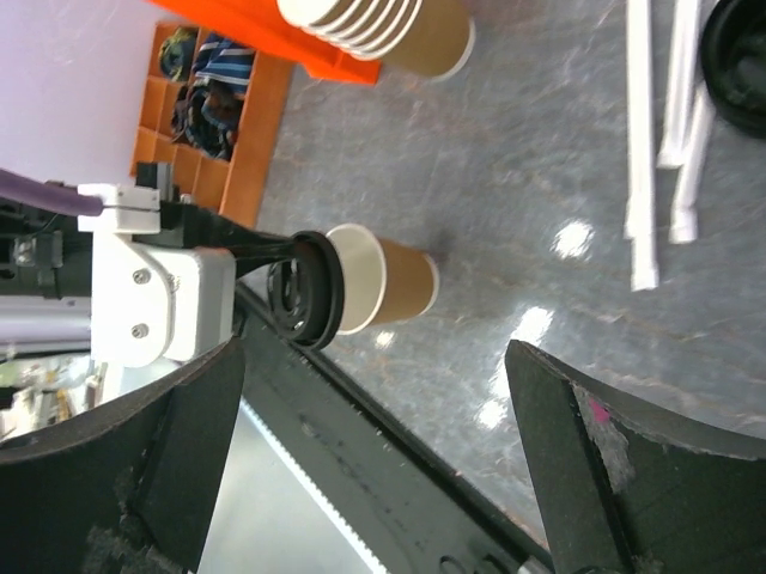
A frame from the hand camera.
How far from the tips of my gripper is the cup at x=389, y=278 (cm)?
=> roughly 21 centimetres
